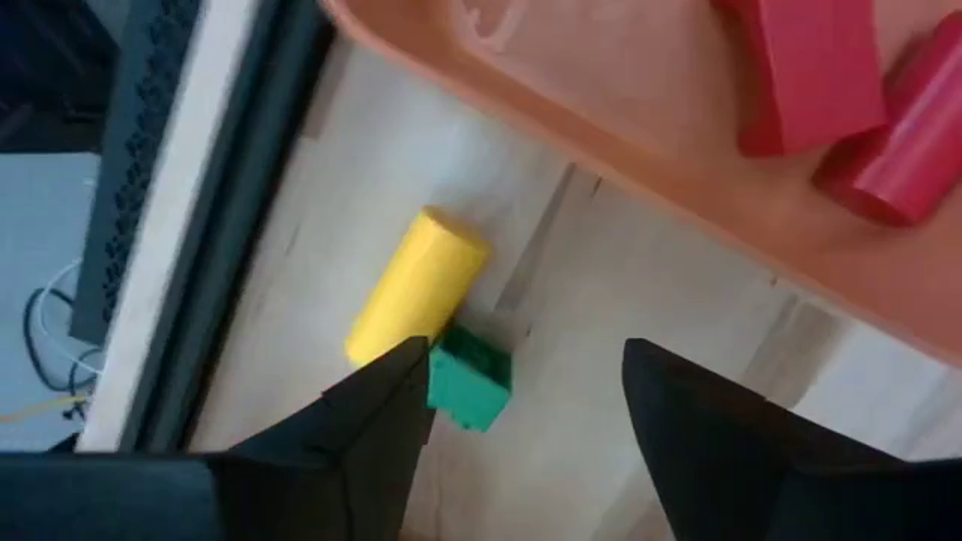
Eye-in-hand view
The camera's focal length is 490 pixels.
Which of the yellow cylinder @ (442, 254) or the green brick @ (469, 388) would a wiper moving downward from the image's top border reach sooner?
the yellow cylinder
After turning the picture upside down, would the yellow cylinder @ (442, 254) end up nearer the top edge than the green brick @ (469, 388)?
no
